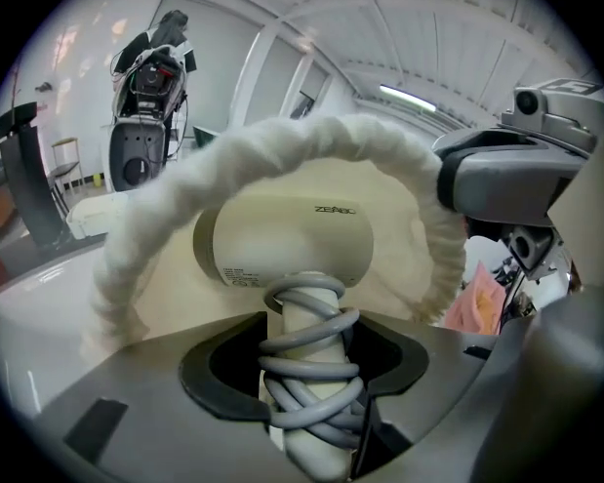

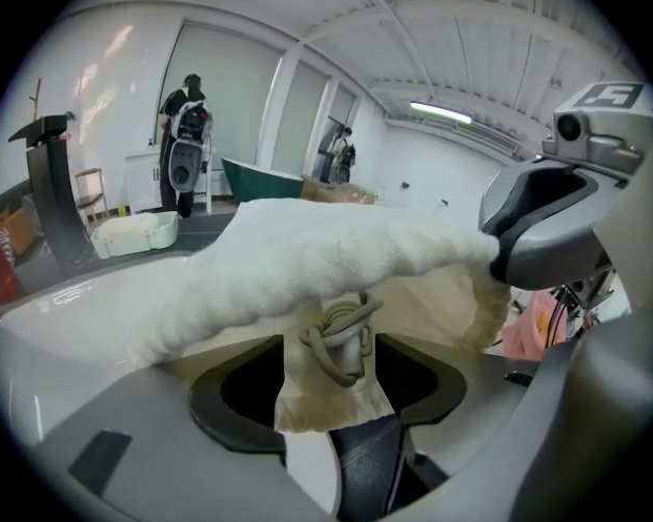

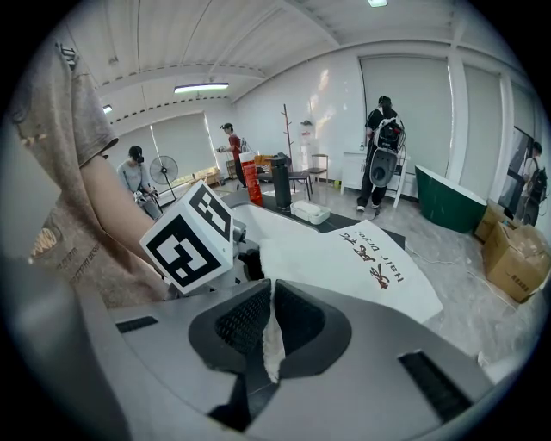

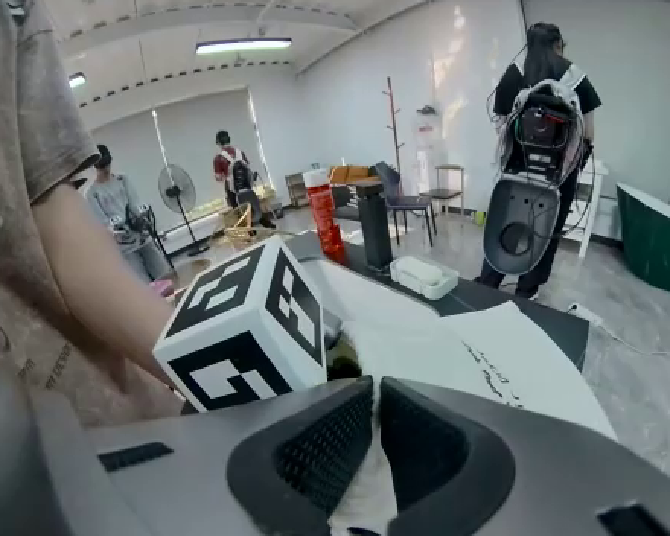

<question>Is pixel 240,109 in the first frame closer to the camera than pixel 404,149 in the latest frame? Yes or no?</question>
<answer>Yes</answer>
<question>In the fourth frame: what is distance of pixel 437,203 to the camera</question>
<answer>Approximately 270 centimeters</answer>
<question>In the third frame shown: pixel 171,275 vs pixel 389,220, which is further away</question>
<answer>Pixel 389,220</answer>
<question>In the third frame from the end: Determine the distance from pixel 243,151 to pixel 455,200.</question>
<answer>Approximately 448 centimeters</answer>
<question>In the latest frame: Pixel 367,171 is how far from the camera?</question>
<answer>Approximately 370 centimeters</answer>
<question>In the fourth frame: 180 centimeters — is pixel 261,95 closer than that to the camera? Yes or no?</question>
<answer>No</answer>
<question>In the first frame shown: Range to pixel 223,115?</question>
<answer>Approximately 182 centimeters</answer>
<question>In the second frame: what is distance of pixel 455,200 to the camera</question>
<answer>Approximately 300 centimeters</answer>
